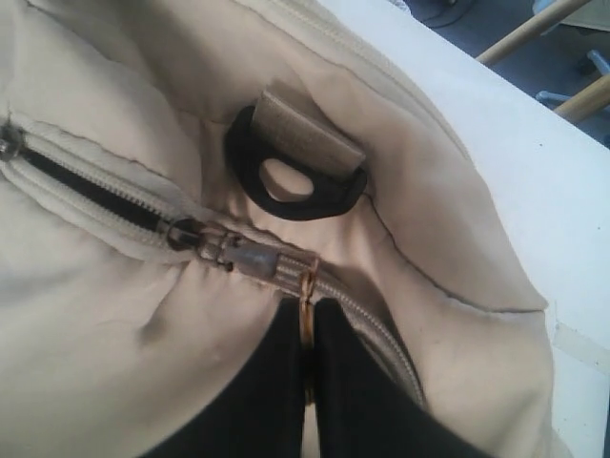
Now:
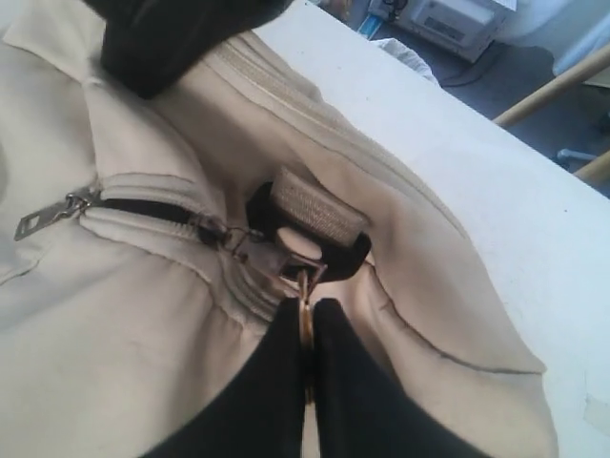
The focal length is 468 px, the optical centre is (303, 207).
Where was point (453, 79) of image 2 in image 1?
[433, 20]
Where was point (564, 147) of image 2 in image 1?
[543, 88]
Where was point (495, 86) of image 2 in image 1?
[475, 26]
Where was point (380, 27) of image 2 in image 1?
out of view
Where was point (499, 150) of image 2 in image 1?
[476, 84]
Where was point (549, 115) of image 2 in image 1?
[529, 56]
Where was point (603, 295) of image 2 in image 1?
[576, 226]
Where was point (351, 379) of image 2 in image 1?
on the gripper
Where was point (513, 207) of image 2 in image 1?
[489, 142]
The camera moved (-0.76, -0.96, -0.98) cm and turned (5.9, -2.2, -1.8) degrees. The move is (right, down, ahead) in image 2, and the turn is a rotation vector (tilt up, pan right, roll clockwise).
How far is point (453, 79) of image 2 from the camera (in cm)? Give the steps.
In image 1: (433, 20)
Lens distortion: small
Corrected for the turn = (433, 20) rotated by (-5.9, 2.2, 1.8) degrees = (453, 76)
Disparity in y = 76 − 79 = -3 px, too small to triangulate
Depth ≈ 277.1 cm
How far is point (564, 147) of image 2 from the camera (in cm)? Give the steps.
In image 1: (543, 88)
Lens distortion: small
Corrected for the turn = (543, 88) rotated by (-5.9, 2.2, 1.8) degrees = (564, 144)
Disparity in y = 144 − 147 = -3 px, too small to triangulate
Depth ≈ 269.0 cm
